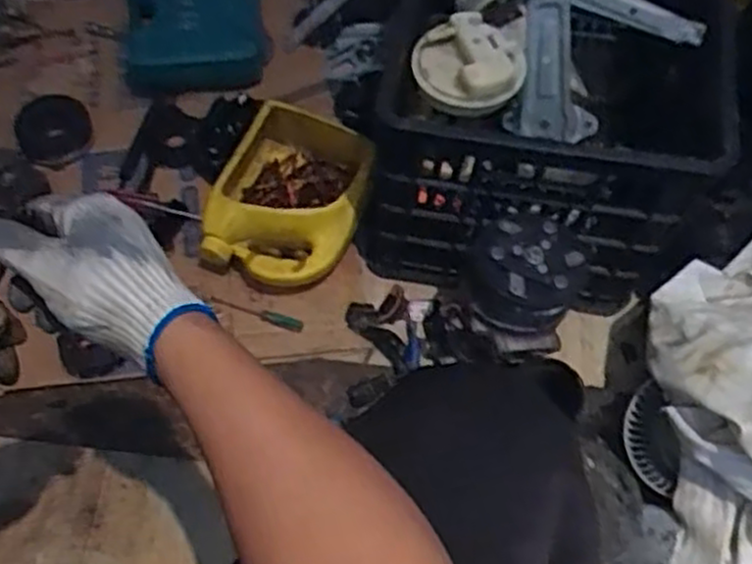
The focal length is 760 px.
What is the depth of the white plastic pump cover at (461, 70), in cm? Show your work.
Edges: (410, 64), (526, 64)
Physical size ≈ 12.3 cm
Size in pixels = 526 - 410 = 116 px
Depth = focal length · physical size / size in pixels = 760 · 12.3 / 116 = 80.6 cm
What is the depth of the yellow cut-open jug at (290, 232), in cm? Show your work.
Edges: (318, 115), (255, 283)
Physical size ≈ 21.9 cm
Size in pixels = √((318 - 255)² + (283 - 115)²) = 179 px
Depth = focal length · physical size / size in pixels = 760 · 21.9 / 179 = 93.0 cm
